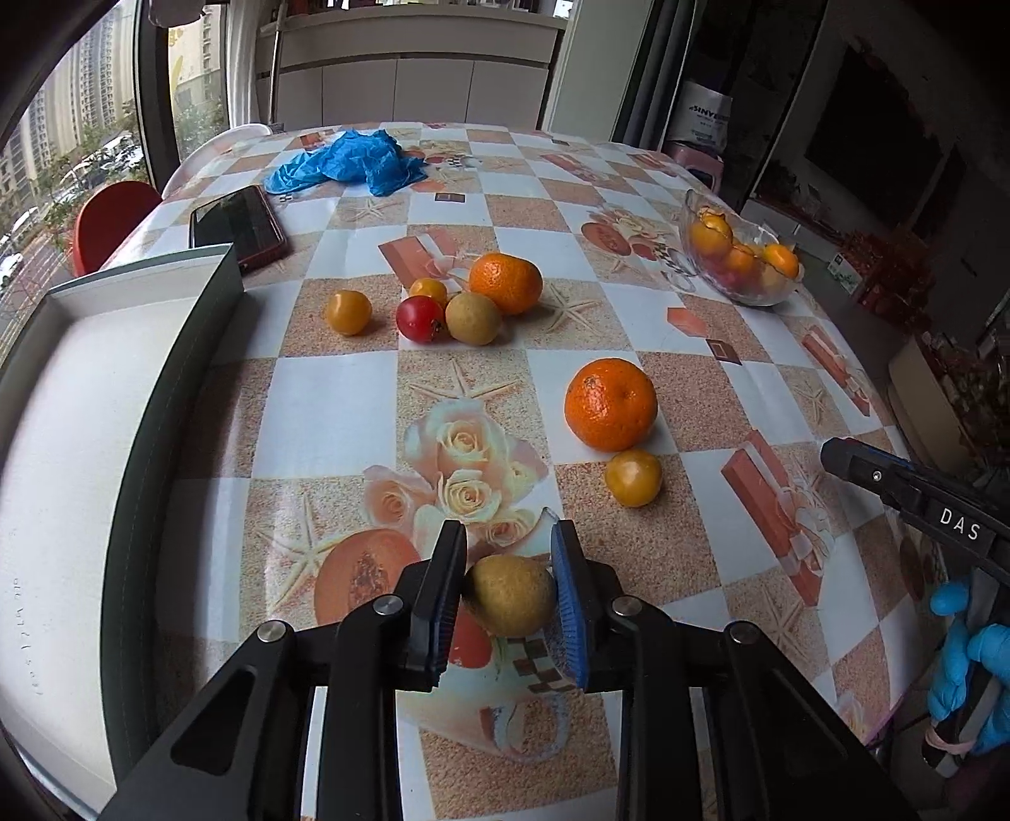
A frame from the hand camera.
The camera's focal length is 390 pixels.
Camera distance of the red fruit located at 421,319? 6.8 inches.
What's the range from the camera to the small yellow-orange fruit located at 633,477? 5.6 inches.
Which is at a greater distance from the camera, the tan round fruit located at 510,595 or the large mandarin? The large mandarin.
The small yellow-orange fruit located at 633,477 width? 0.9 inches.
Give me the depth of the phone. 8.6 inches.
